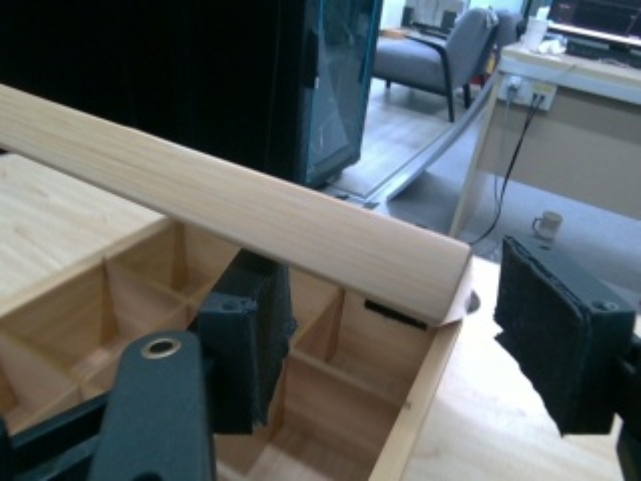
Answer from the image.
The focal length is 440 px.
> Under 180 centimeters from the camera, the spot at (527, 45)? Write 1 for yes and 0 for no.
1
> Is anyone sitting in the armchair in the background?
No, it's empty.
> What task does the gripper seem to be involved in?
It seems to be opening or closing a wooden box that is divided into compartments.
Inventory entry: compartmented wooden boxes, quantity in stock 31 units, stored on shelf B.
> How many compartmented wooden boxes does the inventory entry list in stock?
31 units
> Relative to the spot at (67, 331), how far back does the spot at (611, 31) sit?
116 centimeters.
> Going by depth from the camera, is the spot at (483, 63) the nearer one relative to the spot at (575, 93)? Write 1 for yes and 0 for no.
0
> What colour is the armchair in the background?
The armchair is grey.
